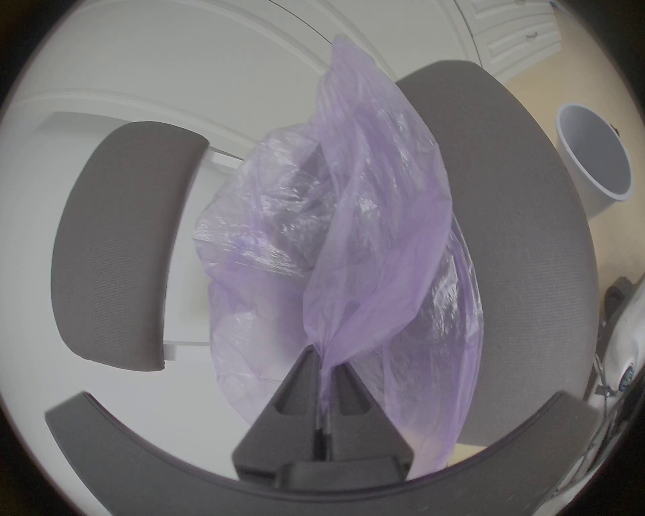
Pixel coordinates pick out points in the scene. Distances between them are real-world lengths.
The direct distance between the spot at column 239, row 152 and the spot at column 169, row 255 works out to 39.9 cm.
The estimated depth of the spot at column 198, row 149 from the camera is 22.8 cm.
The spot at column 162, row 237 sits 17.9 cm from the camera.
